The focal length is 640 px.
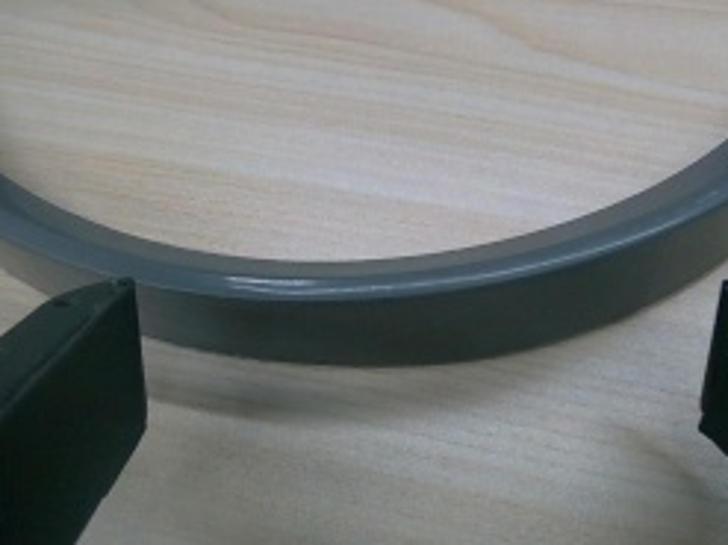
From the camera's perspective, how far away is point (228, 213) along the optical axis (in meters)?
0.136

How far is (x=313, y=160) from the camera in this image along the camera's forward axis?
0.142 meters

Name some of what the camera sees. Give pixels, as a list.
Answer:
- ring (375, 293)

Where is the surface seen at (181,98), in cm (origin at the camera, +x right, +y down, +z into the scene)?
(-4.4, -4.2, 15.5)

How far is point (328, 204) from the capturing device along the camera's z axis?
0.136 metres

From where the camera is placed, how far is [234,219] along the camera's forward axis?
0.443ft

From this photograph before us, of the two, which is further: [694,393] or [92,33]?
[92,33]

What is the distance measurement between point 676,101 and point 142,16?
0.138 metres

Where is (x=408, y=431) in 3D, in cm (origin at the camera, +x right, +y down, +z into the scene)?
(0.8, 2.7, 11.0)

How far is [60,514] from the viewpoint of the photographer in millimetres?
67

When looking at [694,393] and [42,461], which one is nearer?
[42,461]

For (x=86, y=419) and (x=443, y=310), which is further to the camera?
(x=443, y=310)

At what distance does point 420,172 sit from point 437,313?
0.045m

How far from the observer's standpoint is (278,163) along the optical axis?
14.3 centimetres

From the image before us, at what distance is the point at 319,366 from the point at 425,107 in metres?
0.069

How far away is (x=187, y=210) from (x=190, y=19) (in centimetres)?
6.5

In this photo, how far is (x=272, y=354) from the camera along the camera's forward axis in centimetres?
11.5

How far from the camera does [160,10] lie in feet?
0.569
